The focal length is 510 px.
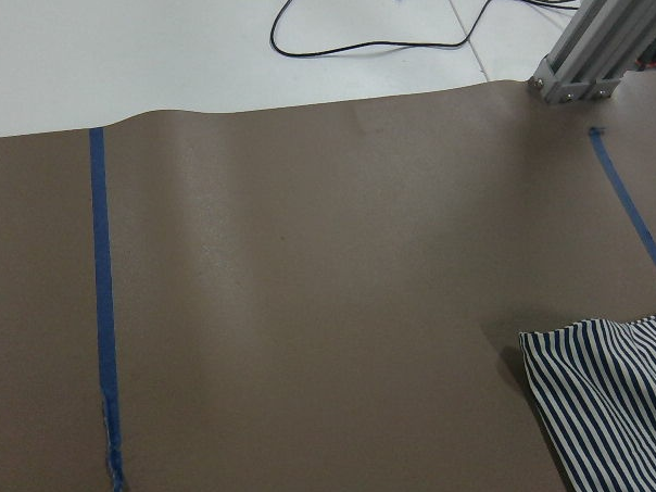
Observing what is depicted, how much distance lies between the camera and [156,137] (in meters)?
0.38

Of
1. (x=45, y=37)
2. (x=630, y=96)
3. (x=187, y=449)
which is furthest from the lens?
(x=45, y=37)

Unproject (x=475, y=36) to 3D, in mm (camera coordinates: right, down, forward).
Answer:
(183, -261, 631)

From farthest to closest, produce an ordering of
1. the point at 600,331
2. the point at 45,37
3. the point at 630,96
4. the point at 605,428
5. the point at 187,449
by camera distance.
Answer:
1. the point at 45,37
2. the point at 630,96
3. the point at 600,331
4. the point at 605,428
5. the point at 187,449

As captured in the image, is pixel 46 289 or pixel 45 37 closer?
pixel 46 289

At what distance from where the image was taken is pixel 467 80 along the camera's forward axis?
0.59 metres

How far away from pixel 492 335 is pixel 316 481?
0.15m

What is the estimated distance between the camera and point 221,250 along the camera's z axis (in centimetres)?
34.8

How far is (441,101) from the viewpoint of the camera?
1.414 feet

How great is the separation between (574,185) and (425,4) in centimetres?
35.9

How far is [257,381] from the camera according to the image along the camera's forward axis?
312 mm

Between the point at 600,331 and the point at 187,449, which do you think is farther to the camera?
the point at 600,331

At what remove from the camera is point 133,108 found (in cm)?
52.1

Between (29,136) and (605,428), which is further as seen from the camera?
(29,136)

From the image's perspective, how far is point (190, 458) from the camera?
11.39 inches

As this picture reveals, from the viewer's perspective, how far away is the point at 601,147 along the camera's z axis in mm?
428

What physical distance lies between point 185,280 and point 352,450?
151mm

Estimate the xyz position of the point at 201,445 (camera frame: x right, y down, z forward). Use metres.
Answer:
(-0.073, 0.116, 0.293)

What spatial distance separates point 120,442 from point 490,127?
1.176ft

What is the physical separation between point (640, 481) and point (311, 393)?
20.8cm

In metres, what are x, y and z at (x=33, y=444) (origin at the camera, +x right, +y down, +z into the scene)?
(-0.167, 0.112, 0.283)

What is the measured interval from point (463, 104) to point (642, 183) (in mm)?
160

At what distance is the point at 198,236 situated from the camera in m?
0.35
